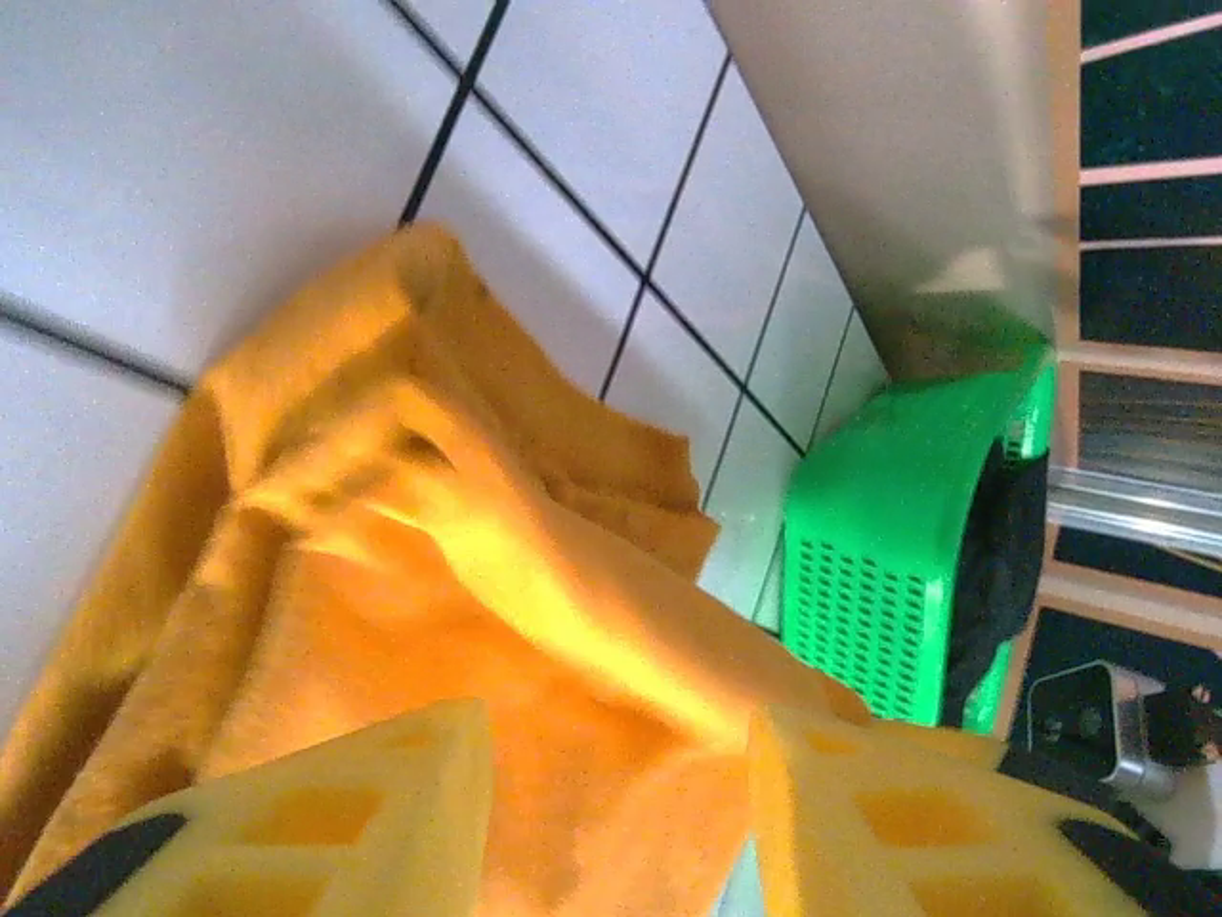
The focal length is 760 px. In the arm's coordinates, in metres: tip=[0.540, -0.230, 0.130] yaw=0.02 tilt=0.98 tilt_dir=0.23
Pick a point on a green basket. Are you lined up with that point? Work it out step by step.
Green basket: pixel (881, 495)
Spot straight below the gripper: (170, 542)
Gap right in the image ≈ 0.302 m
Gap up in the image ≈ -0.064 m (measured in the arm's xy plane; from this camera angle, the point appears above the landing spot)
Image right, in the arm's axes = (cos(yaw), sin(yaw)) = (cos(0.02), sin(0.02)) = (1.000, 0.020)
Image up, in the arm's axes = (-sin(yaw), cos(yaw)) = (-0.020, 1.000)
Move = gap right * image right + gap up * image up = 0.302 * (1.000, 0.020) + (-0.064) * (-0.020, 1.000) = (0.303, -0.058) m
Goal = tip + move = (0.540, -0.230) + (0.303, -0.058) = (0.843, -0.288) m
Distance to move = sqrt(0.303^2 + (-0.058)^2) = 0.309 m
Lined up (within 0.02 m)? 0.309 >= 0.02, so no
